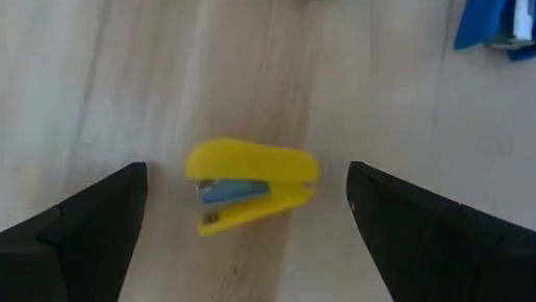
Operator: how long is the thing, the small yellow stapler at column 250, row 185
Give it in centimeters. Round it. Number only.
Robot: 3
Operator: 5 cm: is the small yellow stapler at column 250, row 185 wider than that? Write 1 for yes and 0 for no.
Robot: 0
Operator: Tell me how far into the scene the small yellow stapler at column 250, row 185 sits, measured from the camera. Give it in centimeters. Round it. Number only.
Robot: 10
